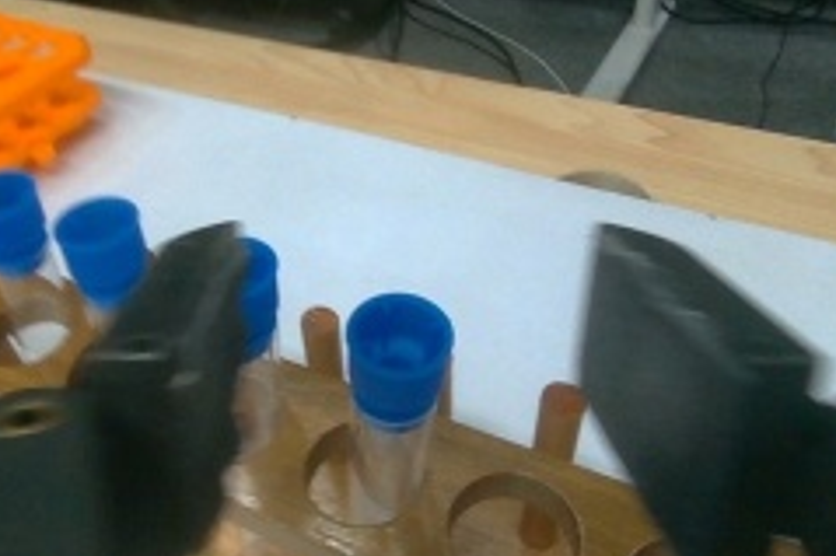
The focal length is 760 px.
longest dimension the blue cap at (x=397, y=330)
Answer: 2.1 cm
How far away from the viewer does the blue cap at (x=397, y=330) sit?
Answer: 11.9 cm
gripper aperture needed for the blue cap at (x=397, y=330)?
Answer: 1.4 cm
